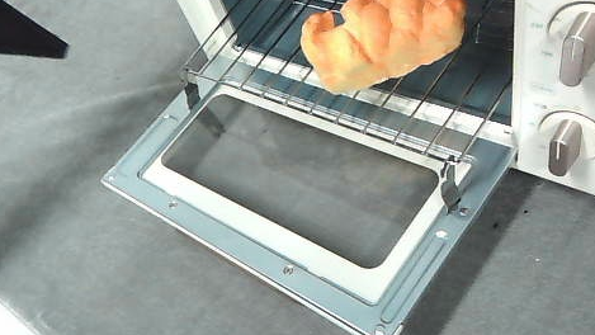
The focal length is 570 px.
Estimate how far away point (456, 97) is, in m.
0.407
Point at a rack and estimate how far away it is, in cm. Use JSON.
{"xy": [431, 111], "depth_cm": 40.7}
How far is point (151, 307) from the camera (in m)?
0.461
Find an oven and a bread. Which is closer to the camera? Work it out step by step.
Oven: pixel (341, 197), depth ≈ 46.0 cm
Bread: pixel (400, 29), depth ≈ 36.6 cm
Comparison: 36.6 < 46.0
Closer to the camera: bread
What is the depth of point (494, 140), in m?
0.387
